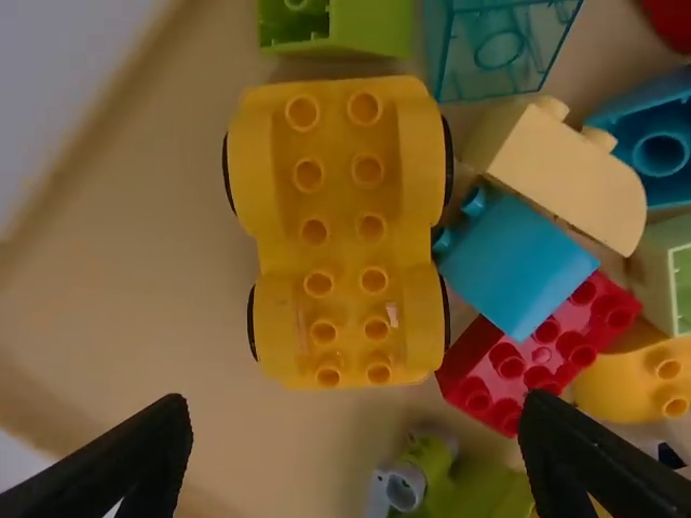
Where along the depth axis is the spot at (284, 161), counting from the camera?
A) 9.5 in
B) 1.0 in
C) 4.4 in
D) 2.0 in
C
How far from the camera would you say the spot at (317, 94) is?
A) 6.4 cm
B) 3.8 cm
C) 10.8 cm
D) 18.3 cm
C
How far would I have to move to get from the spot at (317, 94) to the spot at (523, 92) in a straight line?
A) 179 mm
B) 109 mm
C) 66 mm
C
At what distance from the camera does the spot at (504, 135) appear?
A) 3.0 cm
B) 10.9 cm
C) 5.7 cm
B
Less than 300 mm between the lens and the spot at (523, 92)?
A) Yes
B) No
A
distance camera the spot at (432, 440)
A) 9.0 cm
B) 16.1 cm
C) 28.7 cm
B
